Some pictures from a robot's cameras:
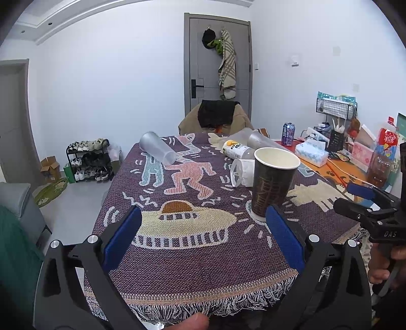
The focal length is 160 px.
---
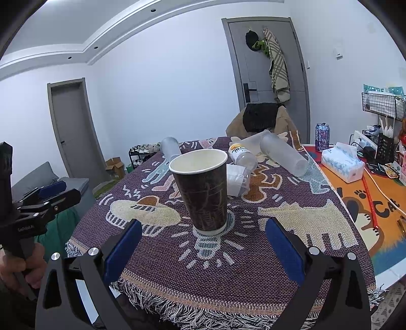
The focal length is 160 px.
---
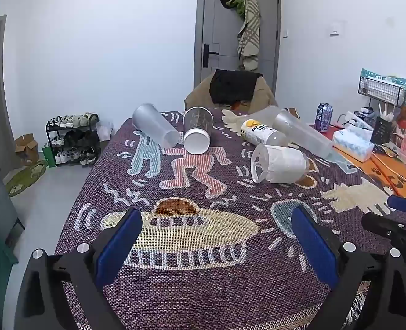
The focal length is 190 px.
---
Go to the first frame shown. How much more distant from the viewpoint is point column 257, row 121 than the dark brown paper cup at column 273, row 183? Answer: Just about 64.4 inches.
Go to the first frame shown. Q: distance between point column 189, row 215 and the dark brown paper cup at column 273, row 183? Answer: 7.1 inches
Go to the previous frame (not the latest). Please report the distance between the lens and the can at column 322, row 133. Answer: I'd say 18.0 inches.
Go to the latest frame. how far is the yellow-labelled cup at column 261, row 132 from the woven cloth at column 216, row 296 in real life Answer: Roughly 14.9 inches.
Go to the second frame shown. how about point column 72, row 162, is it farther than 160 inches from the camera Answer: Nope.
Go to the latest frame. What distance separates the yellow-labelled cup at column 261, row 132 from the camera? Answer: 17.5 inches.
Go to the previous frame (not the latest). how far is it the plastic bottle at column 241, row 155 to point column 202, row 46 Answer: Straight line: 72.0 inches.
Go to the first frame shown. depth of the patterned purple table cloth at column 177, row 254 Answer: It's about 9.0 inches away.
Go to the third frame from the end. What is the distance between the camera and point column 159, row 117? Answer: Close to 71.4 inches.
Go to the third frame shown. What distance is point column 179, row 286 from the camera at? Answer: I'd estimate 7.2 inches.
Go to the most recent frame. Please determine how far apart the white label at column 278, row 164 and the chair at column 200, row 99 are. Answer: Close to 37.8 inches.
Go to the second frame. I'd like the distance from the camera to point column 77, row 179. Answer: Approximately 55.2 inches.
